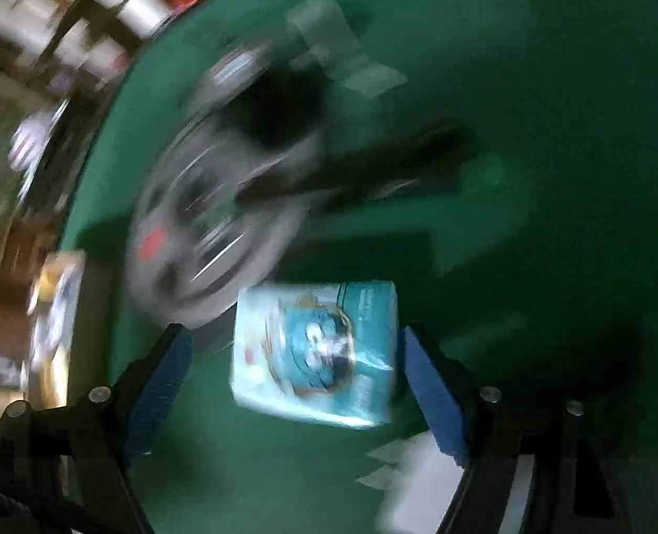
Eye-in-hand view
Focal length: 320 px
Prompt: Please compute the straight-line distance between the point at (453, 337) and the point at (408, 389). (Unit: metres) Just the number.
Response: 0.026

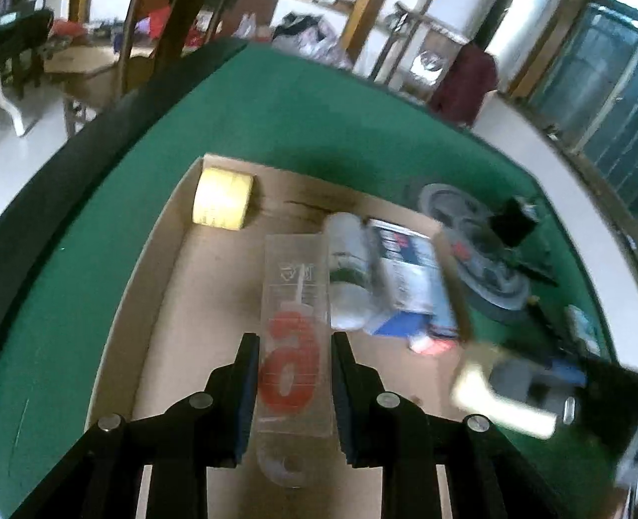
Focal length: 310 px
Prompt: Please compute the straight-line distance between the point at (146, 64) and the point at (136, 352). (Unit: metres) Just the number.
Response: 1.073

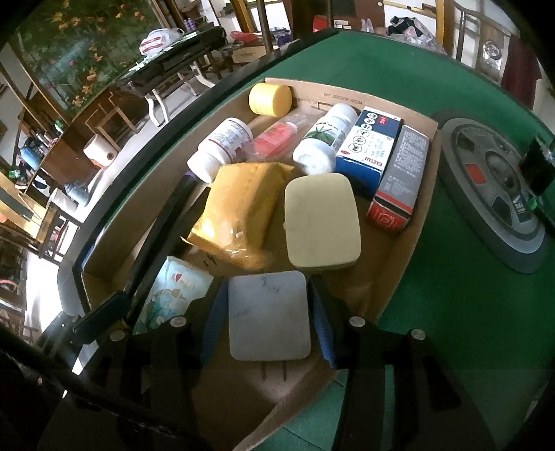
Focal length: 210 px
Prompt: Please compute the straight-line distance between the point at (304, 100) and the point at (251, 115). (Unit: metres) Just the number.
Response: 0.058

